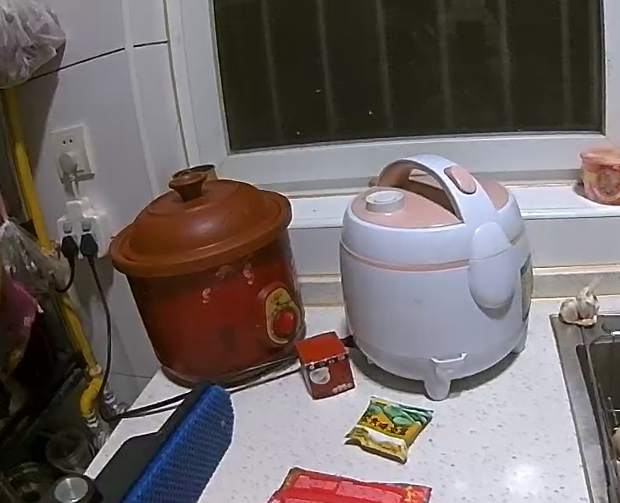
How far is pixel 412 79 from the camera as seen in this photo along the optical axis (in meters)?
0.858

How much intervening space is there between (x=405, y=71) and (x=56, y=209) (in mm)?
675

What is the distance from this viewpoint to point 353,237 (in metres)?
0.497

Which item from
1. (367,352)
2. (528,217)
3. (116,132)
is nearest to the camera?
(367,352)

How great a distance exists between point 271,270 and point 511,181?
38.5cm

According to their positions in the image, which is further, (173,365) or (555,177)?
(555,177)

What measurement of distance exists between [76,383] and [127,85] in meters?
0.567

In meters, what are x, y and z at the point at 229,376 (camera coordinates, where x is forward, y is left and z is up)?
(0.580, 0.099, -0.144)

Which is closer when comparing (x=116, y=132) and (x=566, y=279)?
(x=566, y=279)

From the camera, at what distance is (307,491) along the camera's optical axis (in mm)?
409

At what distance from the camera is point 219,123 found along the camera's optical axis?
2.615 feet

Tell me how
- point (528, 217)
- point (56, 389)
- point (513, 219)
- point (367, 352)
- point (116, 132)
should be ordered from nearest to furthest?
point (513, 219) < point (367, 352) < point (528, 217) < point (116, 132) < point (56, 389)

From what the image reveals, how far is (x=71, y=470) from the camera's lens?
3.207ft

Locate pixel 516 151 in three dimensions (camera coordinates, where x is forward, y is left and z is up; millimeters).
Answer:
(682, -297, 147)

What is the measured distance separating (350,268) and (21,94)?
678 mm

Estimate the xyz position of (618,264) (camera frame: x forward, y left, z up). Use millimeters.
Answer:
(595, -416, -20)

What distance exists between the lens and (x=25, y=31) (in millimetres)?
629

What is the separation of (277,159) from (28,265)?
0.471m

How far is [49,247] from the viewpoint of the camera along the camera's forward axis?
0.818 meters

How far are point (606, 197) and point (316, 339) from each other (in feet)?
1.375

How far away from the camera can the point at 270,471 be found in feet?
1.507

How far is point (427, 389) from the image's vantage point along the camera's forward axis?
50.7 centimetres

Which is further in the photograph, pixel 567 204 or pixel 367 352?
pixel 567 204
